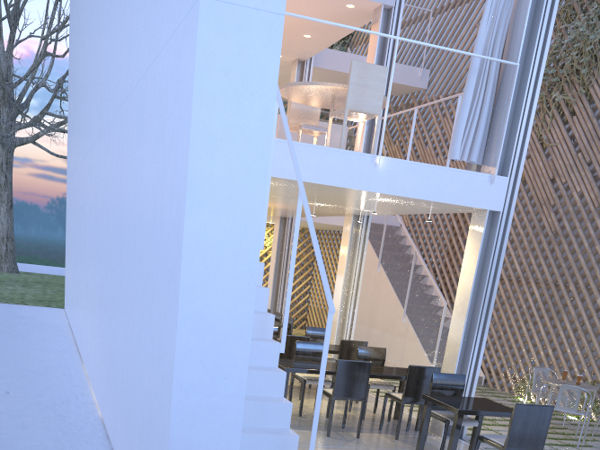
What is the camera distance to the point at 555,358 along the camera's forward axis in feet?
19.8

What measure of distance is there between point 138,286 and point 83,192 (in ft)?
11.5

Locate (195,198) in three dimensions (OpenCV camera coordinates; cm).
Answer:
(-24, -6, 188)

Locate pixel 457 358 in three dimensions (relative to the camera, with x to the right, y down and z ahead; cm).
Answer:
(89, 71, 425)

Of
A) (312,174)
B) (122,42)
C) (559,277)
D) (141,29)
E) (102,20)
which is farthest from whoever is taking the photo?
(559,277)

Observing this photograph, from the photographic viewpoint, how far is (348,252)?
237 inches

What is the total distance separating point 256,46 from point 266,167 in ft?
0.79

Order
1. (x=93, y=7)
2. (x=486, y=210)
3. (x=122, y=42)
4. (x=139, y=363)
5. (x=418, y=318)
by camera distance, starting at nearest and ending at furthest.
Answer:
(x=139, y=363), (x=122, y=42), (x=486, y=210), (x=93, y=7), (x=418, y=318)

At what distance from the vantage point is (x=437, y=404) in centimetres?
354

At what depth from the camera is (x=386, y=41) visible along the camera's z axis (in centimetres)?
613

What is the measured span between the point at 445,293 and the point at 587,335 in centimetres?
155

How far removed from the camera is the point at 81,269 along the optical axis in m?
5.89

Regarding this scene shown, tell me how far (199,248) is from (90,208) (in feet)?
11.2

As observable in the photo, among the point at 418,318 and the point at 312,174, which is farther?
the point at 418,318

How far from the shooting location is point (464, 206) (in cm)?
424

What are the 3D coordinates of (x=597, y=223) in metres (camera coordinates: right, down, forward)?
(2.17, 0.02, 5.96)

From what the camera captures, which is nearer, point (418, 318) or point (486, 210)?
point (486, 210)

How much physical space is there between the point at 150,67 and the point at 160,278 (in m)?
0.74

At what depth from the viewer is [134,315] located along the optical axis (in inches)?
105

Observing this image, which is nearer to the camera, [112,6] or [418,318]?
[112,6]

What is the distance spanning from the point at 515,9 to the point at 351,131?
524 cm

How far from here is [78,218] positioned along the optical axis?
6442mm

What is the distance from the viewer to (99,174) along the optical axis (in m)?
4.46
